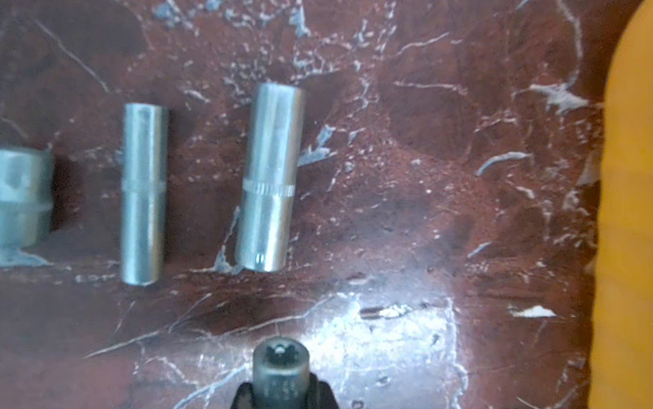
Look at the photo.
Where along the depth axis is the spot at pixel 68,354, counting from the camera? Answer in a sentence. It's roughly 0.107 m from the lens.
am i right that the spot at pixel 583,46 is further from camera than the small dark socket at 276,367 Yes
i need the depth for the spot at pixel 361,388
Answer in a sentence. The spot at pixel 361,388 sits about 0.129 m away.
